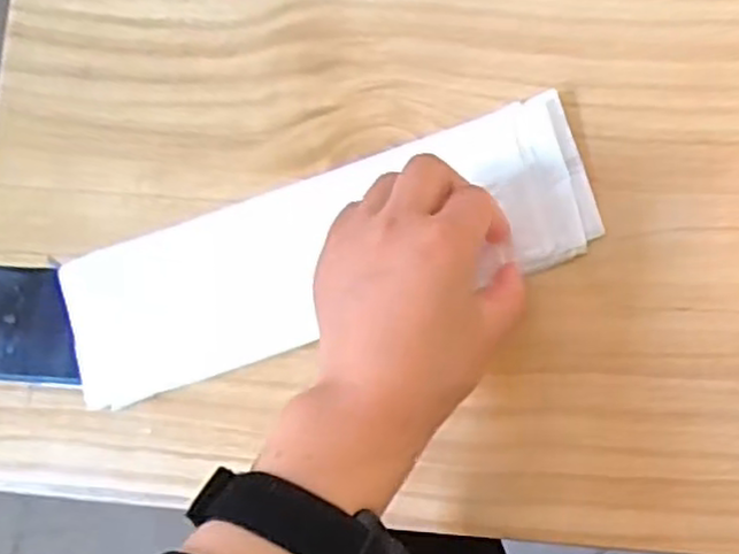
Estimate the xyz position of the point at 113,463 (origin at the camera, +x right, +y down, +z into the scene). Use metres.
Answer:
(-0.128, 0.102, 0.452)

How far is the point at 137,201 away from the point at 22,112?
8.4 cm

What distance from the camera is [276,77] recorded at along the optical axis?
45.7cm

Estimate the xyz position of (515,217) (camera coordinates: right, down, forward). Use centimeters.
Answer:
(7.5, -2.9, 39.1)

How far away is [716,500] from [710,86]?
203mm

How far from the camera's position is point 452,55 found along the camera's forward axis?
42.4 centimetres

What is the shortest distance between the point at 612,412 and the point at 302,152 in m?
0.210

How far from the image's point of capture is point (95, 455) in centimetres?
45.5

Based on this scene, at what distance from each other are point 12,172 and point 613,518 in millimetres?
374

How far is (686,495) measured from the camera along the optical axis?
0.336 meters

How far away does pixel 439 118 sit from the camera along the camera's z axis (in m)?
0.419

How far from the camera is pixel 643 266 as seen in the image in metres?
0.365

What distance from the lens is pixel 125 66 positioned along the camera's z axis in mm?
489

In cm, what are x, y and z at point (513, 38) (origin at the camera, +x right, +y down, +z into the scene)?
(7.7, -12.0, 41.5)

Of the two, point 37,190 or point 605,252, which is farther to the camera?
point 37,190

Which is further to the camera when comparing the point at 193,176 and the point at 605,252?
the point at 193,176

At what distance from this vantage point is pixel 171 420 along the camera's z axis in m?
0.441

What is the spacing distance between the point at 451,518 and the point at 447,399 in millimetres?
88

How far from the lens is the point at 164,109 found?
1.552 ft

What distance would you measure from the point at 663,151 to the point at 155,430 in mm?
298
